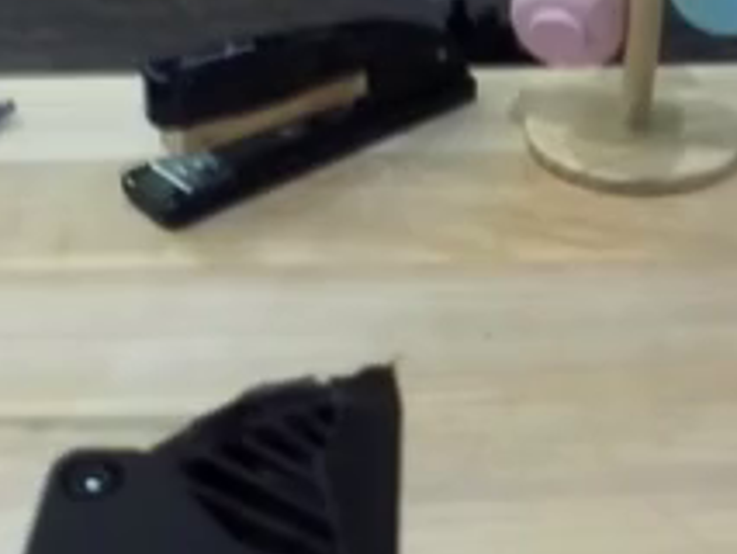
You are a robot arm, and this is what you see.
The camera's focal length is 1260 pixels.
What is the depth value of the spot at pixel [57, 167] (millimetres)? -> 595 mm
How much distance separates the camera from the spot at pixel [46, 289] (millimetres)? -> 513 mm
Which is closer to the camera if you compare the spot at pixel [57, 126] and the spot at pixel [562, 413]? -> The spot at pixel [562, 413]
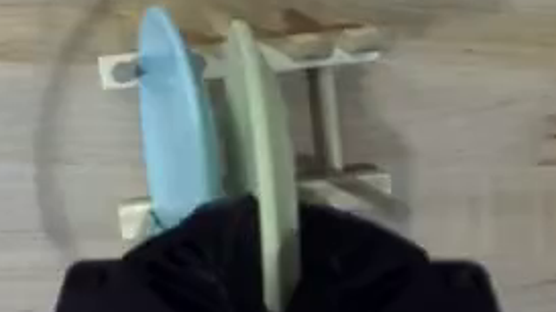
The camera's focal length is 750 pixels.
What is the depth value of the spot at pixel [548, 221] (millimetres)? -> 381 mm
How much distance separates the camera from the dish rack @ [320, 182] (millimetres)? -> 348 mm
